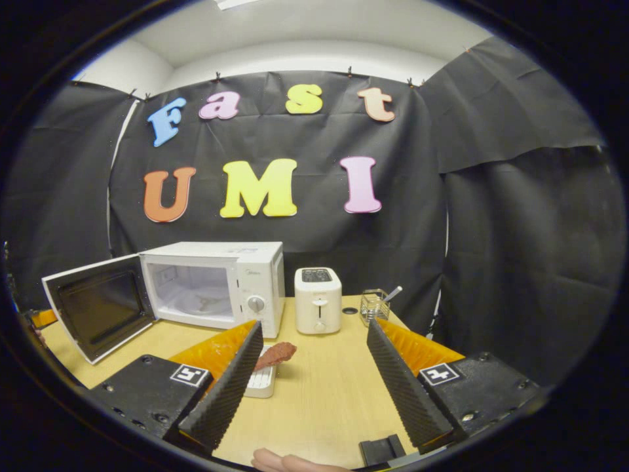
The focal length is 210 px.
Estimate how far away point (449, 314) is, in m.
0.802
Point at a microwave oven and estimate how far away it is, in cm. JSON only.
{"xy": [202, 284], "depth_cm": 75.0}
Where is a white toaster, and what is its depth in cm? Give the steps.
Pixel: (315, 279)
Edges: (295, 300), (341, 300)
Span in the image = 341 - 295 = 46 px
Physical span ≈ 12.0 cm
Depth = focal length * physical span / span in the image = 210 * 12.0 / 46 = 54.8 cm
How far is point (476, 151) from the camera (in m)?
0.595
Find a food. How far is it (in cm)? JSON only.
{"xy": [277, 354], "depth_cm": 33.3}
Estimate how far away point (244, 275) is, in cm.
46.6
